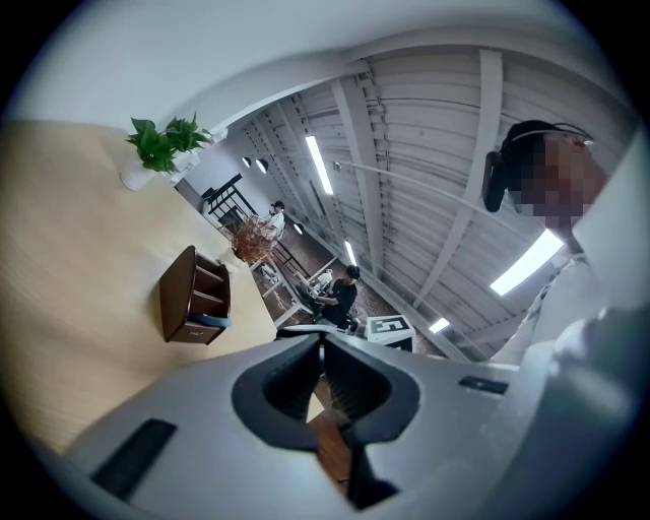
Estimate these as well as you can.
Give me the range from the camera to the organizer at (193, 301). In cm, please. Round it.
20
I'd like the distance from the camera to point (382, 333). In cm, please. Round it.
18
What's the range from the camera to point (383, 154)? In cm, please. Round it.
166
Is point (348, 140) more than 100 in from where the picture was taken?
No
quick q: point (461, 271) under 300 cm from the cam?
Yes
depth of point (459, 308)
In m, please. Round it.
2.24
